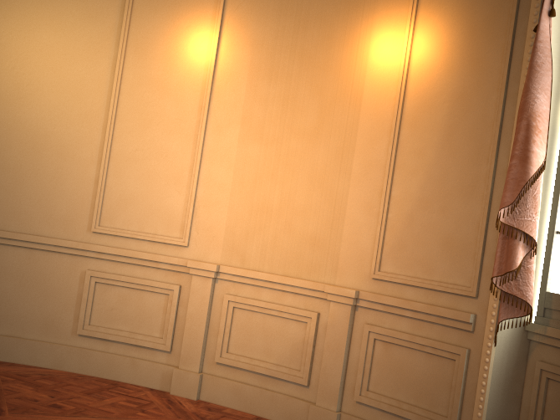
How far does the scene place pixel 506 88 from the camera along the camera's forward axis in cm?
382

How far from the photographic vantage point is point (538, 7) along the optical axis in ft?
12.2

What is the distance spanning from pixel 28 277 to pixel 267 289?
1.70m

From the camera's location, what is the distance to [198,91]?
16.4 feet

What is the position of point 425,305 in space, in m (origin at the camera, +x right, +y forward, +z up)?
(0.78, 3.98, -0.51)

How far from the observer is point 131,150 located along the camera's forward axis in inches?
200

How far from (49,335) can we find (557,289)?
3.31 metres

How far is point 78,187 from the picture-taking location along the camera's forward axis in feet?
16.8

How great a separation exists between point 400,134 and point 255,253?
1214 mm

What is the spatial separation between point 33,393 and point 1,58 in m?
2.32

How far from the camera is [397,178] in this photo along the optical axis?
14.0 ft

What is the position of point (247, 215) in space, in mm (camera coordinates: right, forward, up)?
(-210, 4811, -35)

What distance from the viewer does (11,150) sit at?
512cm

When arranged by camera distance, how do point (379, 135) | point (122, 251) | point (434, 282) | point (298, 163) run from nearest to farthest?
point (434, 282) < point (379, 135) < point (298, 163) < point (122, 251)

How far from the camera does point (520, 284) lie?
3.61 meters

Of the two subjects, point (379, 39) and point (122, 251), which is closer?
point (379, 39)

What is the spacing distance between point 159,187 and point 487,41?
7.64 feet

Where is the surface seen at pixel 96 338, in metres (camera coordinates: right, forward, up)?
(-1.26, 5.06, -0.88)

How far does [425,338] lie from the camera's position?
3979 millimetres

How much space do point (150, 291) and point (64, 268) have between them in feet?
2.08

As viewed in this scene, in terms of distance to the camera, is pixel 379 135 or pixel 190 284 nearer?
pixel 379 135

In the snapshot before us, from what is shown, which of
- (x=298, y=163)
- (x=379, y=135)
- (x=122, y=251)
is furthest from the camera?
(x=122, y=251)

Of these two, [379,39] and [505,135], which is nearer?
[505,135]
